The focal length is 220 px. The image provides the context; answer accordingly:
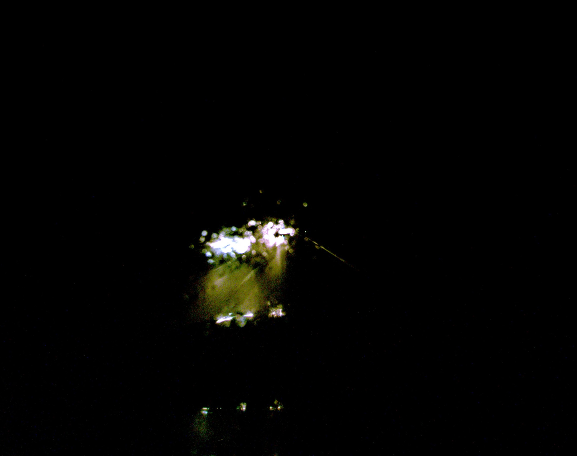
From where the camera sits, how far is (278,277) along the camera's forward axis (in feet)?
22.4

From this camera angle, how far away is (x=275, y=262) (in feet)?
31.6

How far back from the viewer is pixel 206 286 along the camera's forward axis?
584 cm

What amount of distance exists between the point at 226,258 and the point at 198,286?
5.94 metres

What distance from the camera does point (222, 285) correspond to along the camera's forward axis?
599 centimetres

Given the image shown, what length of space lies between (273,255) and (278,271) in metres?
4.36

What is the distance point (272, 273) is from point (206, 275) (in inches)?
85.2

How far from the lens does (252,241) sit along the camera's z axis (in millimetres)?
12256

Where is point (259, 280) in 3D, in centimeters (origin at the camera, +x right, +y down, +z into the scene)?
(-103, 162, 659)

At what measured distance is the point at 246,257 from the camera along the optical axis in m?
11.7

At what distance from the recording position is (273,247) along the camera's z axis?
17800mm

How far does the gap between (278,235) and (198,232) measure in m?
15.9

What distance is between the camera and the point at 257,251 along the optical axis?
39.6 ft

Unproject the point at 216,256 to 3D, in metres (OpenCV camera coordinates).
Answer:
(-4.15, 1.60, 11.76)

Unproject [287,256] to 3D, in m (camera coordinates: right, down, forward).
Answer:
(-0.28, 1.61, 11.93)

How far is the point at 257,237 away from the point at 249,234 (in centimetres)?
47

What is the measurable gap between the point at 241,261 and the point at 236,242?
107cm

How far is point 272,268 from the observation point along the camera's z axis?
26.7ft
